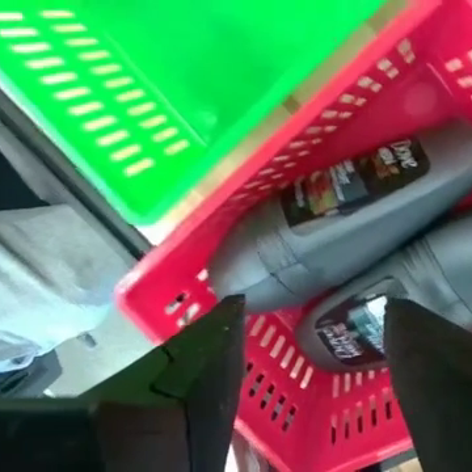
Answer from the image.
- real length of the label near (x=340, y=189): 4.9 cm
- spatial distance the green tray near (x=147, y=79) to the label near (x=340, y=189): 10.1 cm
